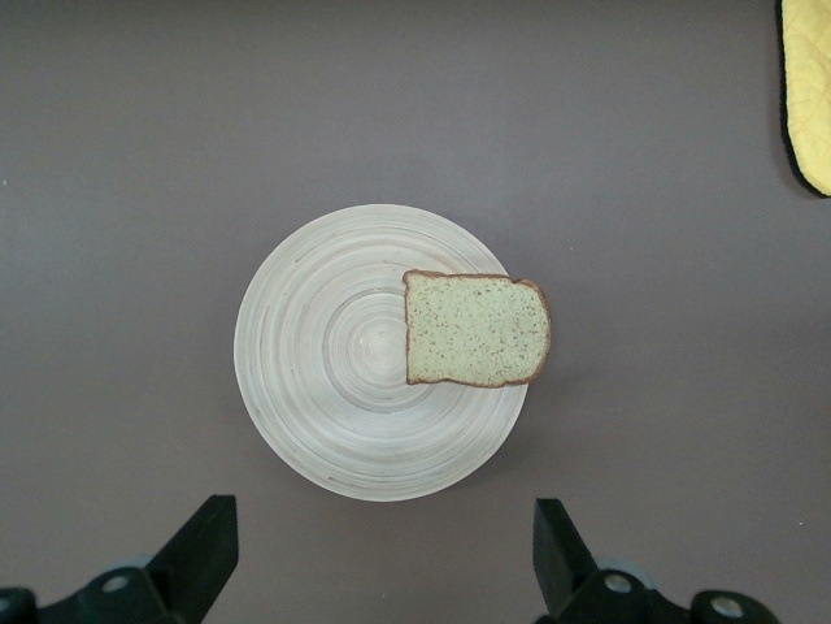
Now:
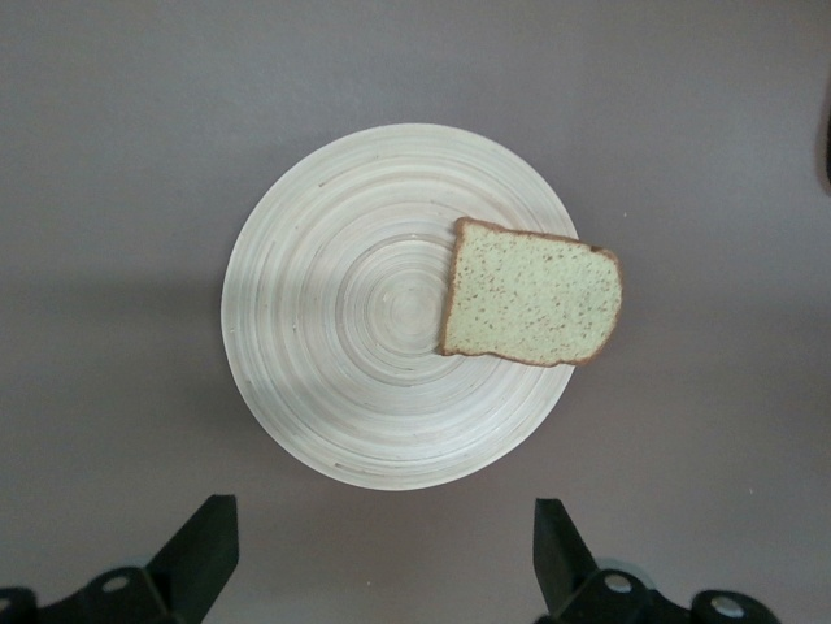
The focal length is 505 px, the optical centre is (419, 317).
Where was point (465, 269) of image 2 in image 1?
[414, 311]
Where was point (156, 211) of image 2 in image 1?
[199, 294]
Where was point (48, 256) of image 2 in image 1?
[137, 331]
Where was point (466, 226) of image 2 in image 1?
[409, 277]
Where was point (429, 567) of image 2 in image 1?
[435, 584]
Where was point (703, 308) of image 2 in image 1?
[677, 326]
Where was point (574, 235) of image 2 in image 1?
[504, 272]
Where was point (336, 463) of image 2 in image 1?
[330, 476]
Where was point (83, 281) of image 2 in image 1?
[158, 346]
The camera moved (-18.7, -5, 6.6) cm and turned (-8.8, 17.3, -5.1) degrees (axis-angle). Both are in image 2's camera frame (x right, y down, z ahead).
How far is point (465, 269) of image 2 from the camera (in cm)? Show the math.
In image 1: (414, 311)
Lens distortion: small
With the camera's turn undone = (414, 311) rotated by (8.8, -17.3, 5.1) degrees = (259, 222)
Parallax in x = 259 - 465 = -206 px
Pixels from centre = 259 - 419 = -160 px
Depth = (focal length * move right - pixels from centre * move ahead) / parallax = (505 * (-18.7) - (-160) * 6.6) / (-206) = (-9443.5 - (-1056)) / (-206) = -8387.5 / (-206) = 40.7 cm
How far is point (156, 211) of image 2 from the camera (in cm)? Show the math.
In image 1: (199, 294)
Lens distortion: small
With the camera's turn undone = (199, 294) rotated by (8.8, -17.3, 5.1) degrees = (-19, 169)
Parallax in x = -19 - 156 = -175 px
Pixels from centre = -19 - 419 = -438 px
Depth = (focal length * move right - pixels from centre * move ahead) / parallax = (505 * (-18.7) - (-438) * 6.6) / (-175) = (-9443.5 - (-2890.8)) / (-175) = -6552.7 / (-175) = 37.4 cm
